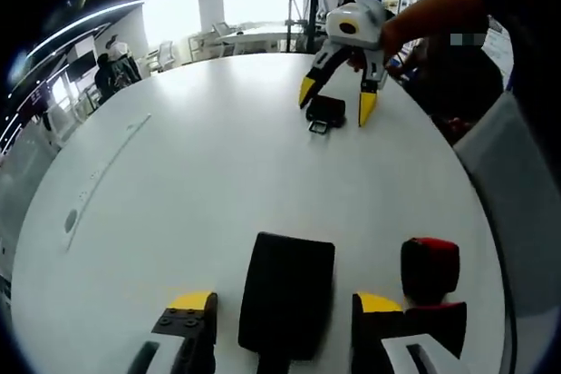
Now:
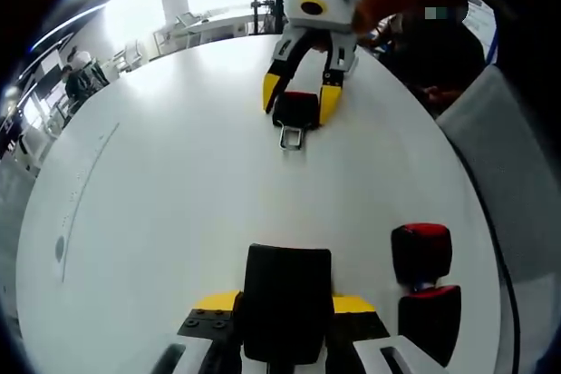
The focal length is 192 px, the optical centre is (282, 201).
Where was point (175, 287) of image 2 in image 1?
[180, 270]
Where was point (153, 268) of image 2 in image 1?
[162, 249]
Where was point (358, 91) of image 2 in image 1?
[380, 112]
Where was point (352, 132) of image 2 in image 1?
[371, 148]
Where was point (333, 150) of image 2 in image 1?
[352, 163]
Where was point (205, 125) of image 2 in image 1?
[233, 127]
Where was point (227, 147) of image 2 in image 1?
[251, 149]
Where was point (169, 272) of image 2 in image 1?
[177, 255]
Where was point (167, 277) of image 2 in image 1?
[174, 259]
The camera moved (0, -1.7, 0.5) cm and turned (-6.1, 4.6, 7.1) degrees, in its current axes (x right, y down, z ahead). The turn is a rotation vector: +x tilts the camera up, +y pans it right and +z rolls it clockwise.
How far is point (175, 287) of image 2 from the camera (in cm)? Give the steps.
In image 1: (180, 270)
Lens distortion: too large to triangulate
Depth by eye ≈ 12.6 cm
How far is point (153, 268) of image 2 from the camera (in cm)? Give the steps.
In image 1: (162, 249)
Lens distortion: too large to triangulate
Depth by eye ≈ 13.2 cm
